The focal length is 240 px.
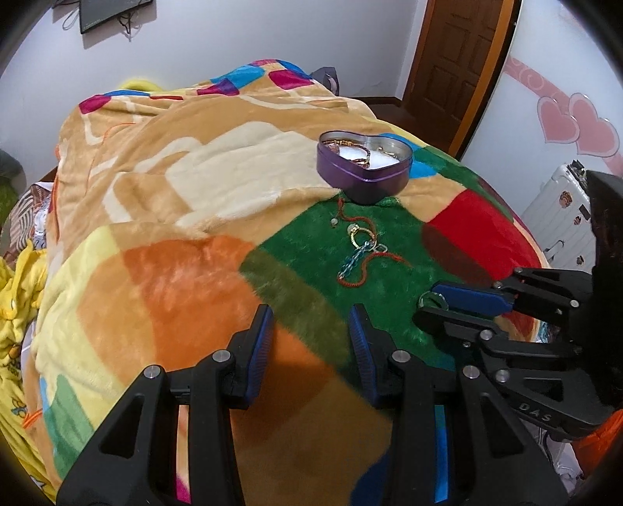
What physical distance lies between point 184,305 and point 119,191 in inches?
7.42

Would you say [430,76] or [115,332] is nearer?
[115,332]

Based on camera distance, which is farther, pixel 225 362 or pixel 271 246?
pixel 271 246

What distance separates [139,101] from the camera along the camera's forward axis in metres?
0.38

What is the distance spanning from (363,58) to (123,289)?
197.2cm

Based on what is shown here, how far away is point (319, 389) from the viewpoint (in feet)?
0.34

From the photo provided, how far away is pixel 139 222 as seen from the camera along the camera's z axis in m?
0.15

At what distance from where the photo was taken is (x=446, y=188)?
229 mm

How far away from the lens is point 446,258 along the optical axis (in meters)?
0.18

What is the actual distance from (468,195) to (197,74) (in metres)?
1.42

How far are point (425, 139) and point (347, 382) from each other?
1.83 m

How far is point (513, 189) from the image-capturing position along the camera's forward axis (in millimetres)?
812

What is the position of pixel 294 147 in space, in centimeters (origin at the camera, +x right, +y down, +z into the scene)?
(-2.0, -12.3, 26.6)

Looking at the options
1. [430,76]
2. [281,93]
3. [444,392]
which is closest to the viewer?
[444,392]

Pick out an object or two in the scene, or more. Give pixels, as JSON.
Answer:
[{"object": "bangle", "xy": [430, 302]}]

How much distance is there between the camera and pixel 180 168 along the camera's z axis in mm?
230

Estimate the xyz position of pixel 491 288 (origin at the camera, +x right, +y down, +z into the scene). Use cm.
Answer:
(11.8, 2.5, 12.3)

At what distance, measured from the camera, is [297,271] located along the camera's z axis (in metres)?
0.16
